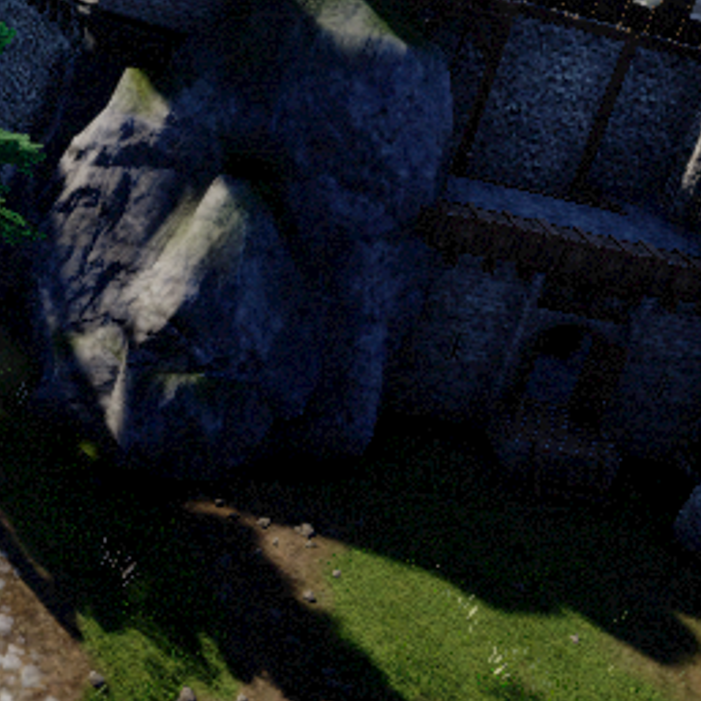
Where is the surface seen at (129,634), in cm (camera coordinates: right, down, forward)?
(-380, 463, 1578)

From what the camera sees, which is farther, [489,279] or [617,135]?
[617,135]

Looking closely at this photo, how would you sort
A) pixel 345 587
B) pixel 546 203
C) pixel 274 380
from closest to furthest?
pixel 345 587, pixel 274 380, pixel 546 203

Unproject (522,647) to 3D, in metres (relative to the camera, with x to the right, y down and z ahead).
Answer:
(3.20, 5.43, 18.28)

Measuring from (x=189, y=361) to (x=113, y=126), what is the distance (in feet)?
19.3

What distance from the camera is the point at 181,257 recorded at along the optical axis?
62.9ft

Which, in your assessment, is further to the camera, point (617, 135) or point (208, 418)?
point (617, 135)

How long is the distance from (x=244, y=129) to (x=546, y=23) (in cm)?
1193

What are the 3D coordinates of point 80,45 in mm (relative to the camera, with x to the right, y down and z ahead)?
(-7410, -8352, 22370)

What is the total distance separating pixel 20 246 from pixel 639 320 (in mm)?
16222

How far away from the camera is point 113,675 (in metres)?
15.0

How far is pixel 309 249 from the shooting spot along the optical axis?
2059 cm

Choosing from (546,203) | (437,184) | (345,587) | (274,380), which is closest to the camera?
(345,587)

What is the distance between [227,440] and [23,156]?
771cm

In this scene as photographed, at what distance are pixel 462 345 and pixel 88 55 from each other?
12.3m

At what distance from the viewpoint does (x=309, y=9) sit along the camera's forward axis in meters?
20.4

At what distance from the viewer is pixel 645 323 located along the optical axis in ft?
78.1

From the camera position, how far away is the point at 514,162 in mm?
28592

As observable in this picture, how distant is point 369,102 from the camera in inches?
806

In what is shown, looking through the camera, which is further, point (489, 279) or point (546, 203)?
point (546, 203)

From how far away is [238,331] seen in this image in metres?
19.2

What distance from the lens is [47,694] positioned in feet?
46.2

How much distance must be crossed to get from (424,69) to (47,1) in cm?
1174
